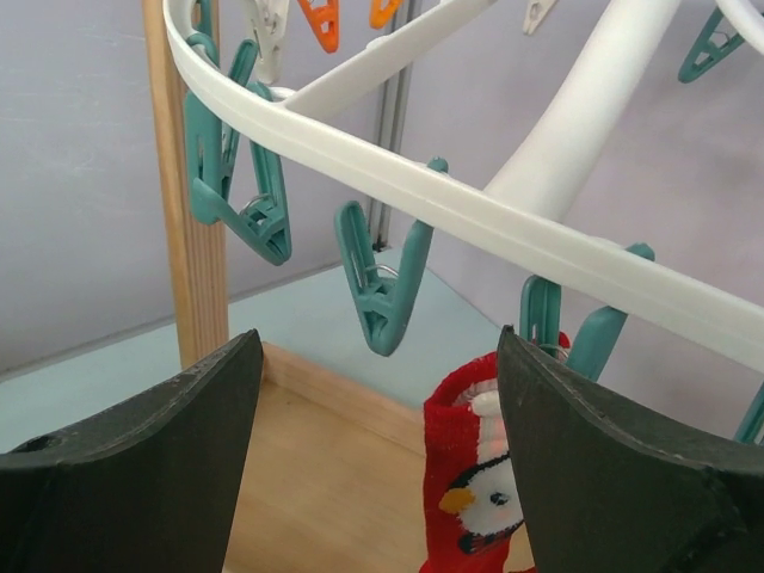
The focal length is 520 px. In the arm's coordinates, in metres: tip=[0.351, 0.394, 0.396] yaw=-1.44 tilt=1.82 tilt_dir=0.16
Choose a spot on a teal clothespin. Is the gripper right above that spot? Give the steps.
Teal clothespin: pixel (260, 223)
Where the gripper would land: below the image
Error right in the image: about -0.047 m
Error up in the image: about 0.071 m
Image right, in the arm's axes = (cos(yaw), sin(yaw)) = (cos(-1.44), sin(-1.44)) = (0.130, -0.991)
Image up, in the arm's axes = (-sin(yaw), cos(yaw)) = (0.991, 0.130)
Move = error right * image right + error up * image up = -0.047 * (0.130, -0.991) + 0.071 * (0.991, 0.130) = (0.064, 0.056) m
Goal = tip + move = (0.351, 0.394) + (0.064, 0.056) = (0.415, 0.450) m
Length of the move = sqrt(0.064^2 + 0.056^2) = 0.085 m
Lined up (within 0.02 m)? 0.085 >= 0.02, so no
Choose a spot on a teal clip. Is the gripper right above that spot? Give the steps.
Teal clip: pixel (383, 295)
Where the gripper would land: below the image
Error right in the image: about 0.002 m
Error up in the image: about 0.030 m
Image right, in the arm's axes = (cos(yaw), sin(yaw)) = (cos(-1.44), sin(-1.44)) = (0.130, -0.991)
Image up, in the arm's axes = (-sin(yaw), cos(yaw)) = (0.991, 0.130)
Move = error right * image right + error up * image up = 0.002 * (0.130, -0.991) + 0.030 * (0.991, 0.130) = (0.030, 0.002) m
Goal = tip + move = (0.351, 0.394) + (0.030, 0.002) = (0.381, 0.396) m
Length of the move = sqrt(0.030^2 + 0.002^2) = 0.030 m
Lined up (within 0.02 m)? 0.030 >= 0.02, so no
